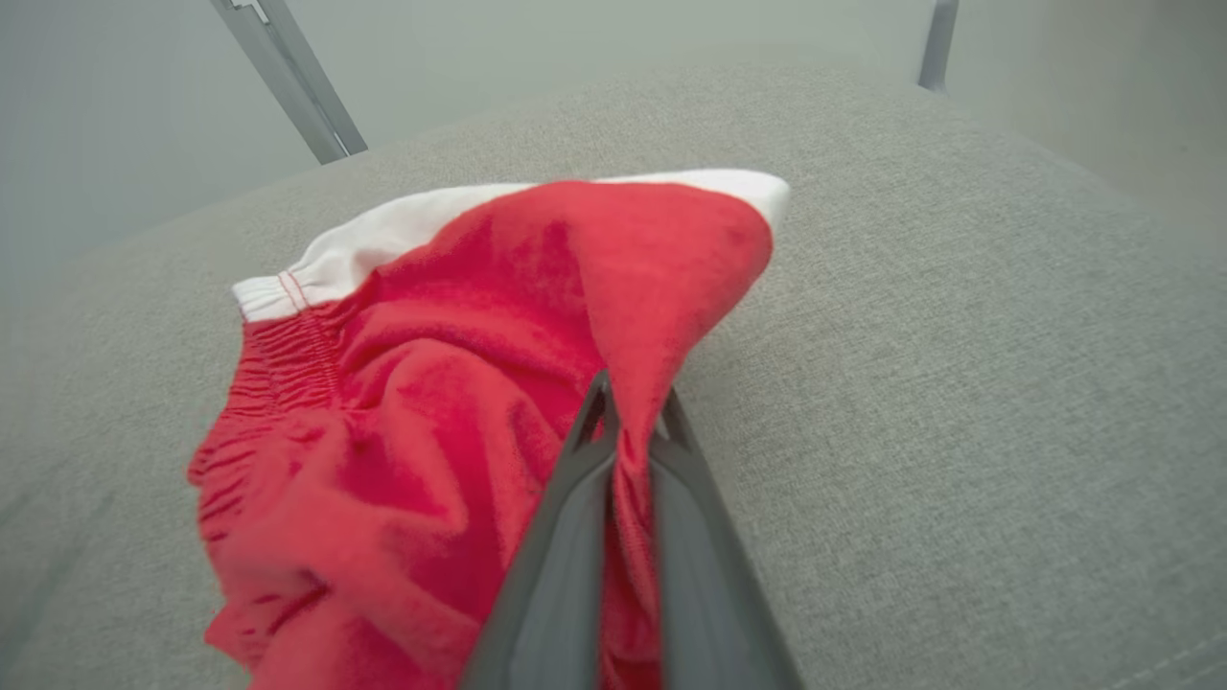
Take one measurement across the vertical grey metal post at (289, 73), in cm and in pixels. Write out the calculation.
Real size ~ 7.5 cm
Endpoints: (269, 87), (315, 56)
Apparent size = sqrt((315 - 269)**2 + (87 - 56)**2) = 55 px
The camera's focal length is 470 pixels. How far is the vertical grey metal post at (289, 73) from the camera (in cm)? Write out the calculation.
Depth = focal length * real size / apparent size = 470 * 7.5 / 55 = 64.1 cm
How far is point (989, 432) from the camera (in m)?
0.145
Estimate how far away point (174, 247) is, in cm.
32.5
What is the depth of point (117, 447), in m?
0.198
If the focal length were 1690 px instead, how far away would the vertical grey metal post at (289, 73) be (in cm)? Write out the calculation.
Depth = focal length * real size / apparent size = 1690 * 7.5 / 55 = 230.5 cm
